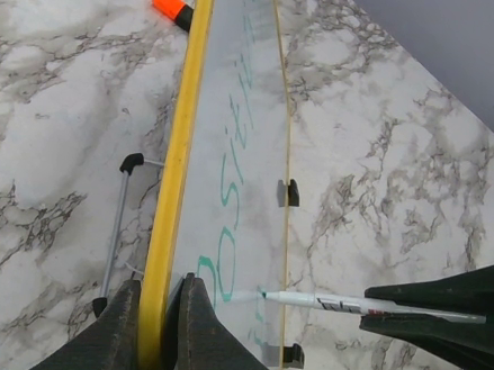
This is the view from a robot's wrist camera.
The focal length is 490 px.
With respect to the gripper tips, the lateral displacement of the white pen at x=344, y=304 is ten centimetres to the right.
The gap between the jaw tips and the large yellow-framed whiteboard at x=218, y=231 is about five centimetres.
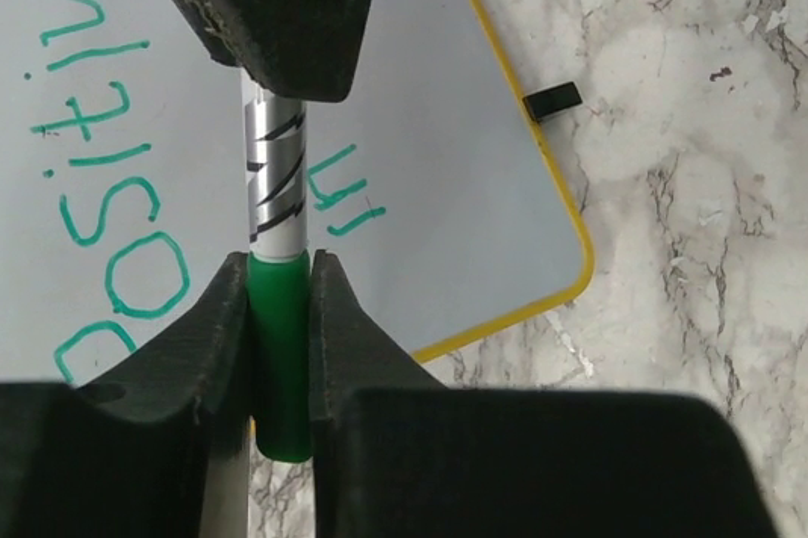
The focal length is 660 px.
With respect to the gripper tips, the lateral displacement of the whiteboard at x=68, y=103 is nine centimetres to the left.
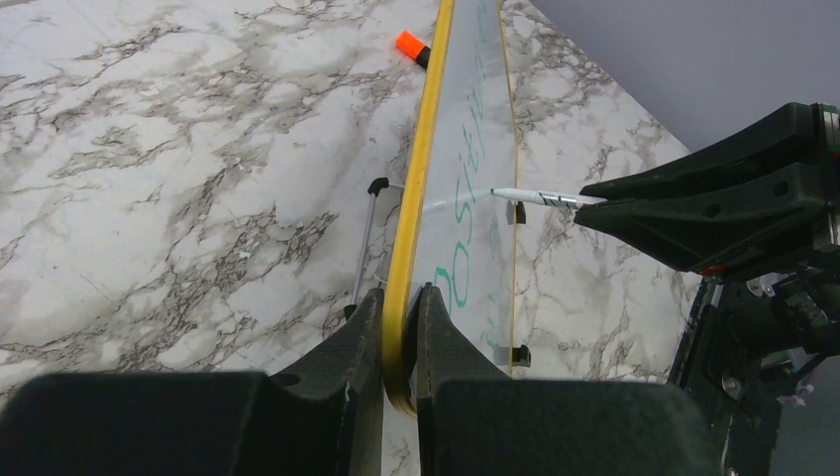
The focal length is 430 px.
With respect to the gripper tips, the lateral displacement of the large yellow-framed whiteboard at x=456, y=230 is two centimetres to the right.
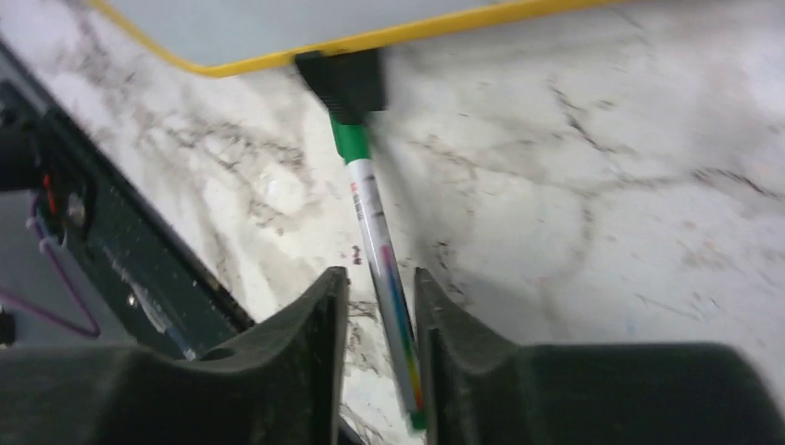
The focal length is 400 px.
With respect to the gripper tips, the lateral displacement of the marker at x=350, y=134 is one centimetre to the left.
